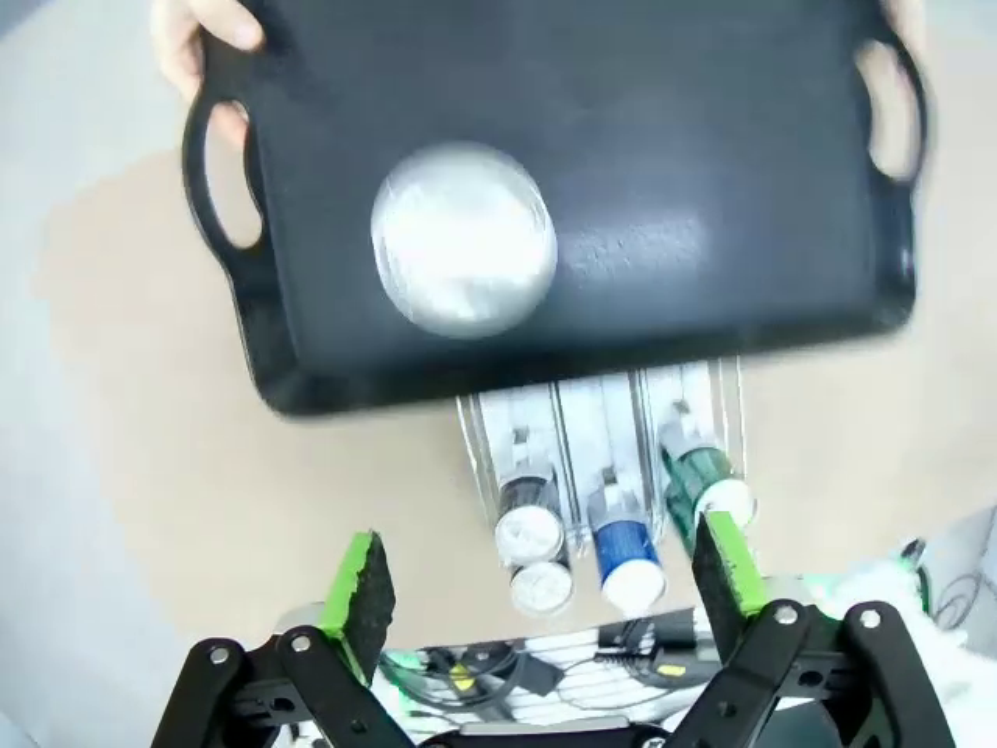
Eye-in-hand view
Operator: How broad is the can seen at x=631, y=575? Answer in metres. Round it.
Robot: 0.05 metres
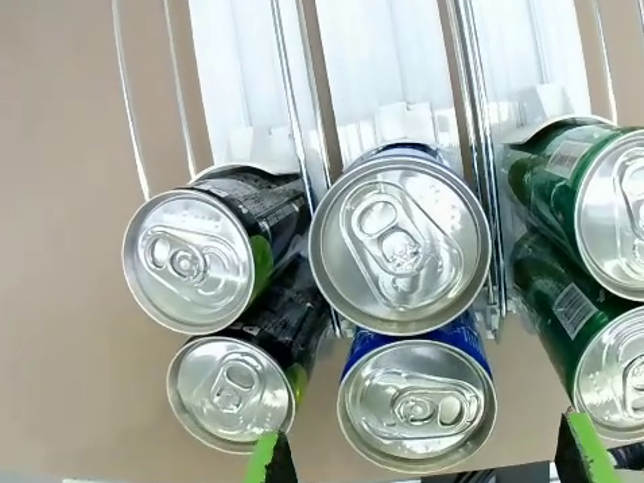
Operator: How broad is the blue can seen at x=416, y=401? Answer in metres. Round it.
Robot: 0.05 metres
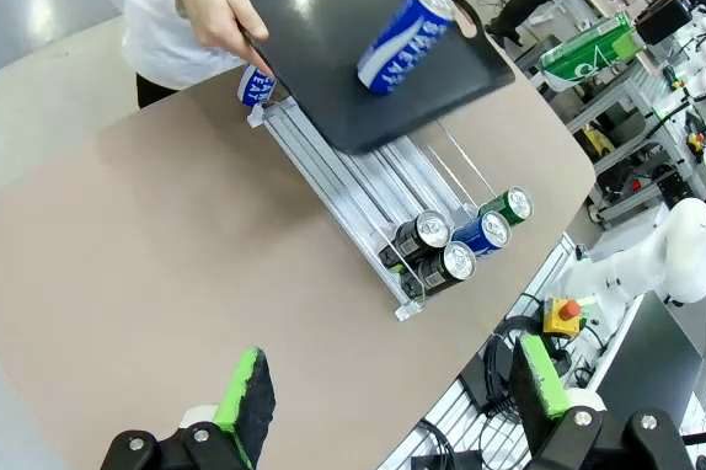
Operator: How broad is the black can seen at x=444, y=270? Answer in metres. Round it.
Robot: 0.05 metres
